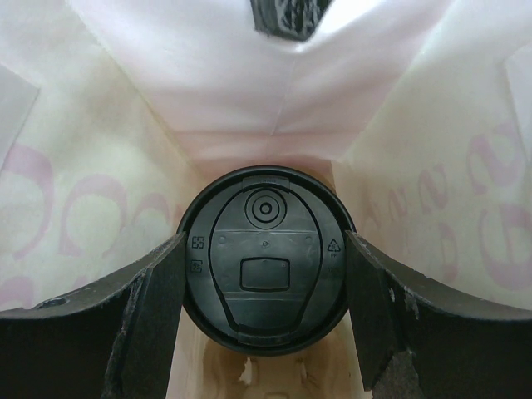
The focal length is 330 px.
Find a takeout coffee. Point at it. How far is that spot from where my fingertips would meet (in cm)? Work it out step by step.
Where the fingertips would meet: at (267, 241), depth: about 14.9 cm
Takeout coffee: at (264, 270), depth: about 14.1 cm
Forward = object depth - fingertip depth = 14.1 - 14.9 = -0.8 cm
Right of the fingertips: about -0.1 cm
Down from the fingertips: about 1.2 cm
Straight-line distance = sqrt(forward^2 + right^2 + down^2) = sqrt((-0.8)^2 + (-0.1)^2 + 1.2^2) = 1.4 cm
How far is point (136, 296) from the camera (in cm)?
9.0
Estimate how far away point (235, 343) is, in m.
0.135
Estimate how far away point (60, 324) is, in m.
0.057
